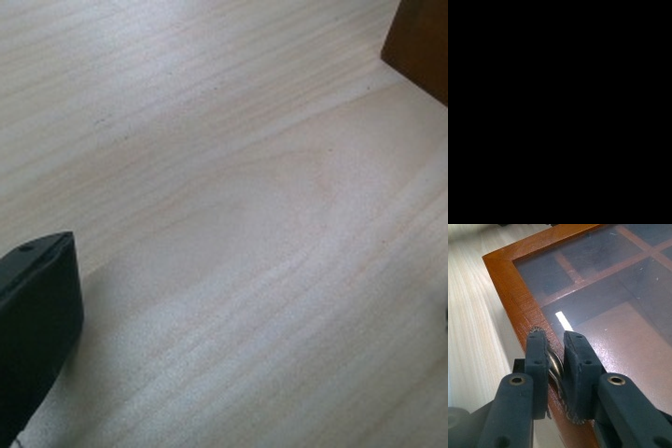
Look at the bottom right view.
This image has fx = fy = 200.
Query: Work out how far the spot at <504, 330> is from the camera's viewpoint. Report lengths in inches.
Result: 8.7
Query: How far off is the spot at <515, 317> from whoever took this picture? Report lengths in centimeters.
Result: 15.9
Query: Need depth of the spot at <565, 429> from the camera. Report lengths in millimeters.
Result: 90
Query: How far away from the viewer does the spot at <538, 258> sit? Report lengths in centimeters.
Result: 20.6
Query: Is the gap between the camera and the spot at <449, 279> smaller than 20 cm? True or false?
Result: False.
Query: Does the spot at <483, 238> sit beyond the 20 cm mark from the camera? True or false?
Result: True.
